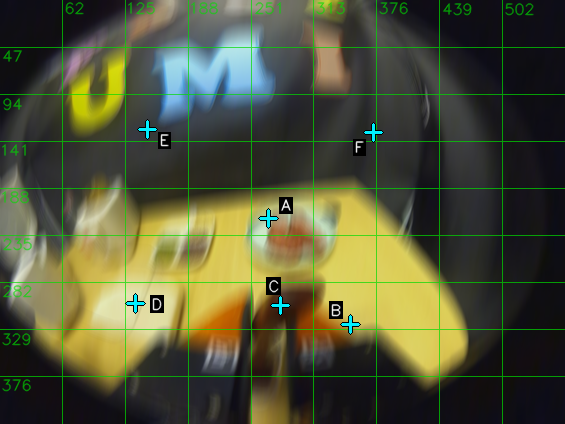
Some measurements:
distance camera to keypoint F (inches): 21.2
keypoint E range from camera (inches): 16.0
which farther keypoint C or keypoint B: keypoint B
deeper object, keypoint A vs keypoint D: keypoint A
